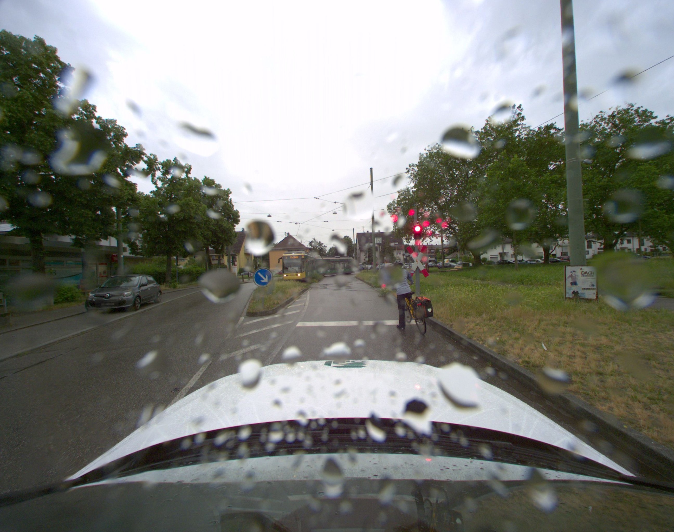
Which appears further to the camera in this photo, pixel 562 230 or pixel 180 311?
pixel 562 230

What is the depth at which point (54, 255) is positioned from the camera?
60.8 feet

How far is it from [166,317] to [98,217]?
10847 millimetres

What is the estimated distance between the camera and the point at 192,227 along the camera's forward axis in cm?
2194

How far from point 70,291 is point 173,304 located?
6.28 m

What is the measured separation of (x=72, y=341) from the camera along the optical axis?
20.7 ft

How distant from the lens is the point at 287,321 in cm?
883

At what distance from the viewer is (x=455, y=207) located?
34.7 metres

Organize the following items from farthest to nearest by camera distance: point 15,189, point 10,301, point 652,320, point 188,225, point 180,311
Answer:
point 188,225
point 10,301
point 15,189
point 180,311
point 652,320

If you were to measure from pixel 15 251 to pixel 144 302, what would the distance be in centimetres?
1385

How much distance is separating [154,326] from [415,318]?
763 centimetres

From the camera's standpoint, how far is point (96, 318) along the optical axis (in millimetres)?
9110

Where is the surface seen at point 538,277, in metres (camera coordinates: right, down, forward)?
(10.61, 0.69, 13.57)

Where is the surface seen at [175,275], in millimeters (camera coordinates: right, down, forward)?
(-20135, 1334, 30597)

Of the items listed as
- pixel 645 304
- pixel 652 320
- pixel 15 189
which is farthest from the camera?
pixel 15 189

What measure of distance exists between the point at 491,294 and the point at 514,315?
1.12 m

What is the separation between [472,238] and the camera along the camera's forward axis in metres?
31.8

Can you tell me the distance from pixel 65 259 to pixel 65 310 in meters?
12.6

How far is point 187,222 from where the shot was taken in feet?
71.3

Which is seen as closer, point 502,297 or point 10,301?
point 502,297

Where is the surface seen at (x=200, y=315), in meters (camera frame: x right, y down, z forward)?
(-4.97, 1.76, 8.90)

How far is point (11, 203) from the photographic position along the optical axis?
11844 millimetres
